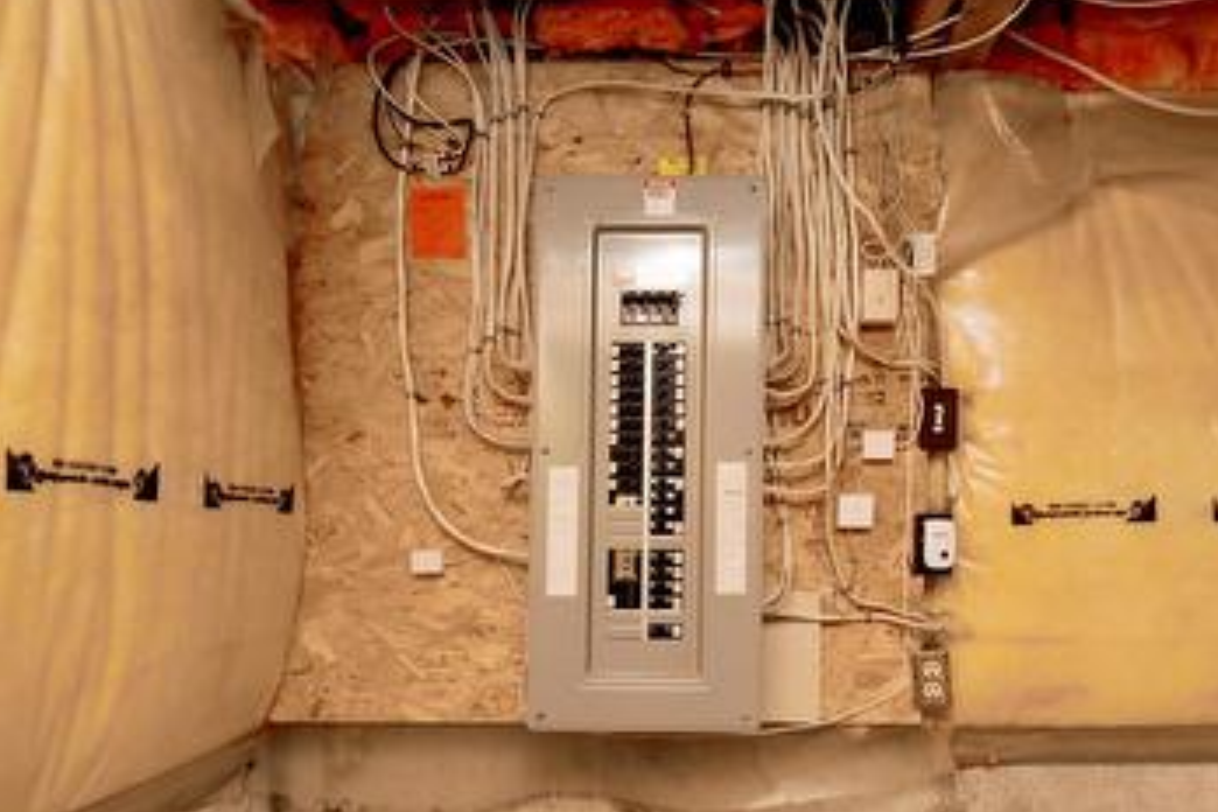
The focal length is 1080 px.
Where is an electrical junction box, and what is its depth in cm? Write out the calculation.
Pixel: (645, 453)
Opposite edges: (645, 180), (645, 726)
Apparent span = 726 - 180 = 546 px
Actual span ≈ 89.1 cm
Depth = focal length × actual span / apparent span = 1080 × 89.1 / 546 = 176.2 cm
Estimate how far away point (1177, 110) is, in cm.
185.9
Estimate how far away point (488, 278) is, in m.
1.863
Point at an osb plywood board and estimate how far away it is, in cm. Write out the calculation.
Pixel: (484, 484)
Opposite edges: (274, 715), (925, 85)
Apparent span = √((925 - 274)² + (715 - 85)²) = 906 px
Actual span ≈ 157.5 cm
Depth = focal length × actual span / apparent span = 1080 × 157.5 / 906 = 187.7 cm
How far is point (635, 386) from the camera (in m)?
1.766
